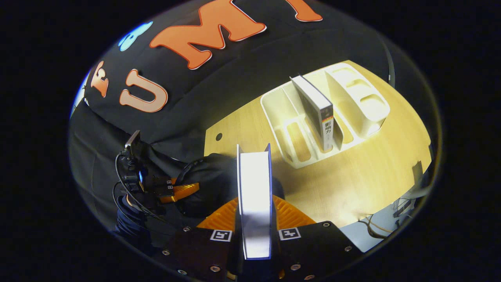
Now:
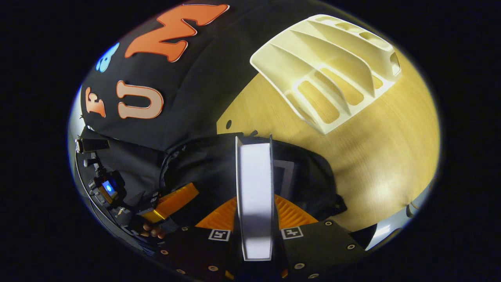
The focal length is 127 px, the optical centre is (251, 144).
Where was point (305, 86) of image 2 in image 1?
[293, 127]
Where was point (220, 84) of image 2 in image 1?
[223, 100]
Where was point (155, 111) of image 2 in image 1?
[155, 107]
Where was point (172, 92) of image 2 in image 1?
[178, 95]
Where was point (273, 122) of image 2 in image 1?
[258, 148]
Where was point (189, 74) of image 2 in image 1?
[200, 85]
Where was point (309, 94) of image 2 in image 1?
[294, 135]
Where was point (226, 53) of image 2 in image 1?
[239, 76]
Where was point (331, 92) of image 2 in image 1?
[311, 138]
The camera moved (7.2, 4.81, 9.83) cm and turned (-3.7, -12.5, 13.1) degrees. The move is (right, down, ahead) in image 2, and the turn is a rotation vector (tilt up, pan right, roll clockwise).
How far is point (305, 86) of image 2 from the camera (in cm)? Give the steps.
Match in image 1: (293, 127)
Lens distortion: too large to triangulate
Depth ≈ 32.4 cm
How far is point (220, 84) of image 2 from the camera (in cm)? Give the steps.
Match in image 1: (223, 100)
Lens distortion: too large to triangulate
Depth ≈ 53.4 cm
